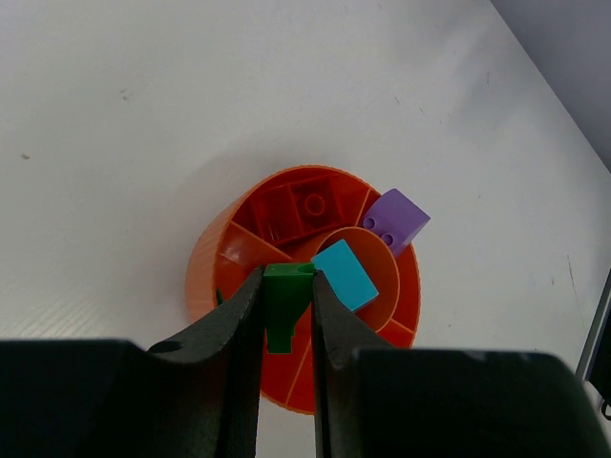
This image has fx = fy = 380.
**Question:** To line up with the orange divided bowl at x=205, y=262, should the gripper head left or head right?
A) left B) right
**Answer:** A) left

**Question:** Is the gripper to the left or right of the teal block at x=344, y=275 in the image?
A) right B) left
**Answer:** B) left

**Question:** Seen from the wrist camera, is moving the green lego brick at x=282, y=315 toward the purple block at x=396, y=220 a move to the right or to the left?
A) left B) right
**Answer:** B) right

